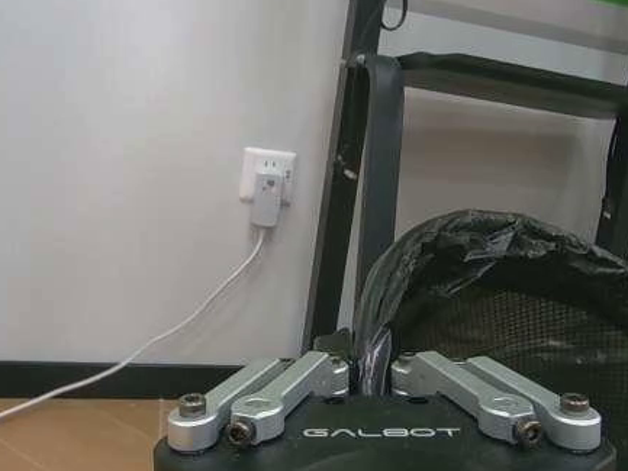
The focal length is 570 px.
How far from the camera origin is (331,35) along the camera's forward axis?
0.906 meters

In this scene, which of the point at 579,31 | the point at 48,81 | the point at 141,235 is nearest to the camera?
the point at 48,81

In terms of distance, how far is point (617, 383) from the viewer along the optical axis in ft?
0.942

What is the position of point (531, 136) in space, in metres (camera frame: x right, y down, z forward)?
(0.398, -0.180, 1.024)

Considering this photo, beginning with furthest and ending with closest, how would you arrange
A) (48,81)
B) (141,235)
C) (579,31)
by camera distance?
(579,31), (141,235), (48,81)

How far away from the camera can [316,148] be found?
0.941 metres

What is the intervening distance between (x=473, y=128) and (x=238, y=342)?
554 millimetres

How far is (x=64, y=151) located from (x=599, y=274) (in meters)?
0.788

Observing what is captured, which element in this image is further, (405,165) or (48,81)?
(405,165)

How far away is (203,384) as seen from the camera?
97.1cm

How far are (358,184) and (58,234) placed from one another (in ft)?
1.534

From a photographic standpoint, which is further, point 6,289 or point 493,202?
point 493,202

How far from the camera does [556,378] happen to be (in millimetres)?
291

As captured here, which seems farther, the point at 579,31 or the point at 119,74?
the point at 579,31

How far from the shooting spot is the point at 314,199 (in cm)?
95.8

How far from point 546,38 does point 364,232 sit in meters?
0.586

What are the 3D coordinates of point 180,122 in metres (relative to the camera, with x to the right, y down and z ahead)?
(-0.206, -0.175, 0.885)

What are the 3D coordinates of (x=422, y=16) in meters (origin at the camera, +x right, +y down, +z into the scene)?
(0.182, -0.365, 0.933)

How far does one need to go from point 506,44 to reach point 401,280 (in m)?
0.886

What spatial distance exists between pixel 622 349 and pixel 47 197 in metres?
0.812

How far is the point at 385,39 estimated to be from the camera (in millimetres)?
929

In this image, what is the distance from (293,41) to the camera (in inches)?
35.24

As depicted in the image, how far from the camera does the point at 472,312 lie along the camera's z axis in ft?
0.926
